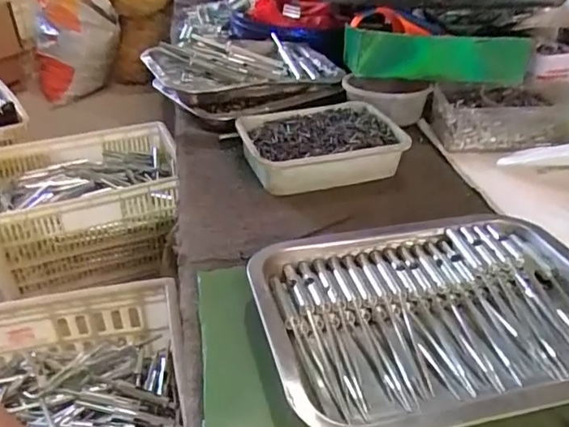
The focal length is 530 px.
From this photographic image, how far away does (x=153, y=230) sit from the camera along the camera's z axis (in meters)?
1.209

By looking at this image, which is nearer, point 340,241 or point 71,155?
point 340,241

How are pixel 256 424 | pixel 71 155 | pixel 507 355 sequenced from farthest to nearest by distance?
pixel 71 155, pixel 507 355, pixel 256 424

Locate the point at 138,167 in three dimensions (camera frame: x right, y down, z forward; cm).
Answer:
(-36.2, -11.4, 130.1)

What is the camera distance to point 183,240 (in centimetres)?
49.1

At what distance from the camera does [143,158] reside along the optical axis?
133.0 centimetres

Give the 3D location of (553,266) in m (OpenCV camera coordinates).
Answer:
(0.217, 0.043, 0.439)

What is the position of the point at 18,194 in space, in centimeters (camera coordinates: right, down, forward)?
(-61.5, -4.4, 120.1)

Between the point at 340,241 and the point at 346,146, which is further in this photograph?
the point at 346,146

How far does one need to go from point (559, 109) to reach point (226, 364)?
0.488 metres

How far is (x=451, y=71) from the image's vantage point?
0.764 meters

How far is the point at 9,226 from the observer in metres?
1.037

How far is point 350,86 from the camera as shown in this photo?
2.273 feet

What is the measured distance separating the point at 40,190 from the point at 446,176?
3.125ft

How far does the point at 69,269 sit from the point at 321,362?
3.028ft

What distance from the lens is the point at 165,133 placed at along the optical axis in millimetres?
1324

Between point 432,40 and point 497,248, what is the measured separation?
0.350 meters

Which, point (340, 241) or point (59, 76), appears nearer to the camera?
point (340, 241)

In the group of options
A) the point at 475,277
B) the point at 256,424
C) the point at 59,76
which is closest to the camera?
the point at 256,424

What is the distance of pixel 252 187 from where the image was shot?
59.4 centimetres

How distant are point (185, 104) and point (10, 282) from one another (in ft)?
2.238

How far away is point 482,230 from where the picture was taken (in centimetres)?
46.0
